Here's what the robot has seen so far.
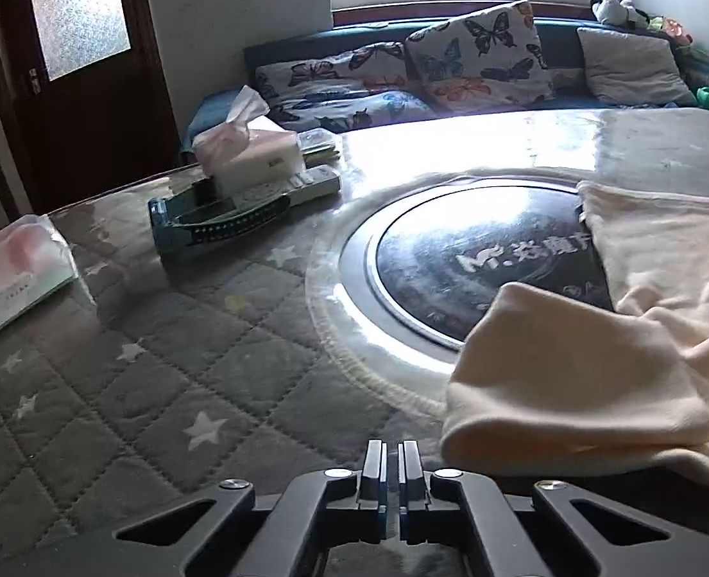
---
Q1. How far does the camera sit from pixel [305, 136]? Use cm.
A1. 53.8 cm.

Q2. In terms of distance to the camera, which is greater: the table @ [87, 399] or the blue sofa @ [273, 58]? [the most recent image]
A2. The blue sofa.

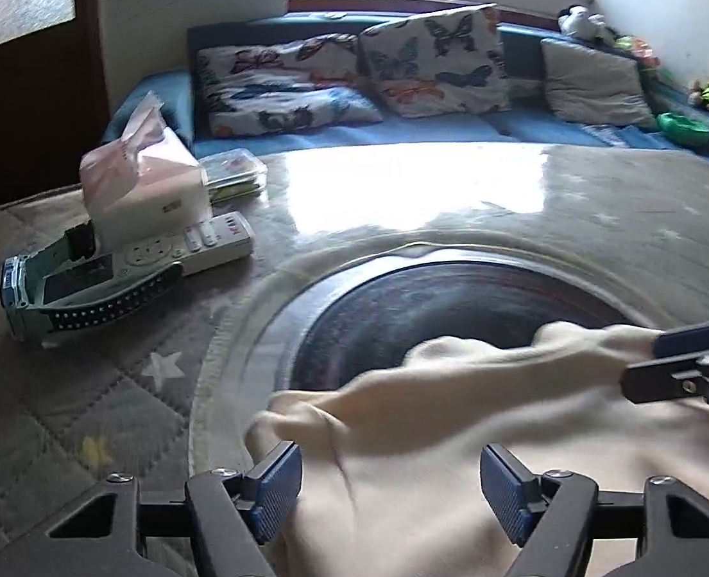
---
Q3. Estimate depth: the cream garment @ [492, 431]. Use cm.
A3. 17.9 cm.

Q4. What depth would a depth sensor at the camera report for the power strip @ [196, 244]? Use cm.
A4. 29.8 cm.

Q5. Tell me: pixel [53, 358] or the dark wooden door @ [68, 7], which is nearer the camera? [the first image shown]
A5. Pixel [53, 358].

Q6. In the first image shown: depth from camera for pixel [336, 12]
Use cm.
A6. 201.4 cm.

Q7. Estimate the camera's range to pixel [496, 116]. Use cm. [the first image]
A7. 59.6 cm.

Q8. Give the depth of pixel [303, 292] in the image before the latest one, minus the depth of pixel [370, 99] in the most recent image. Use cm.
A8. -143.8 cm.

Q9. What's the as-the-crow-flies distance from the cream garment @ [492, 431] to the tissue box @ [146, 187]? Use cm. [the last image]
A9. 26.2 cm.

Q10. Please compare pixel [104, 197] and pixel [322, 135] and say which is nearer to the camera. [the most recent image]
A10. Pixel [104, 197].

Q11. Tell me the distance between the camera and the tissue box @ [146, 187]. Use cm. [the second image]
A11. 29.7 cm.

